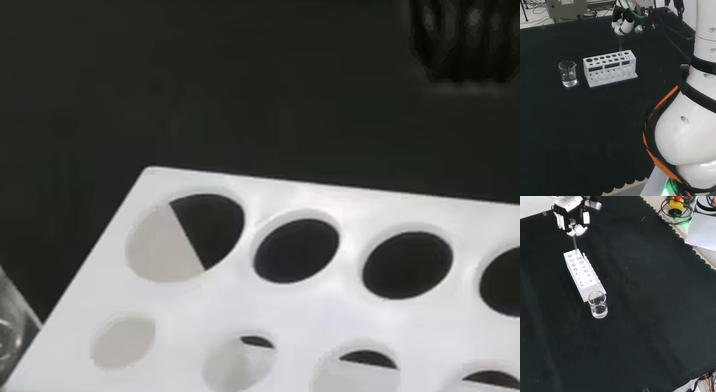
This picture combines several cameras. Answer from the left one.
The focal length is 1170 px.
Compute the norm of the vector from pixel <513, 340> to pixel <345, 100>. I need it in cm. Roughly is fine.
Close to 22 cm.
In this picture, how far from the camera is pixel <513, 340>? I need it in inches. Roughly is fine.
9 in from the camera.
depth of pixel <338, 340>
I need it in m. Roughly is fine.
Maybe 0.26 m.
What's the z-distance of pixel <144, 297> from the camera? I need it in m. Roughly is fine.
Looks like 0.28 m.
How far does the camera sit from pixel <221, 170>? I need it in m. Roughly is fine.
Somewhere near 0.44 m.
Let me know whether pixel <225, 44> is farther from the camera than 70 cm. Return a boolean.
False
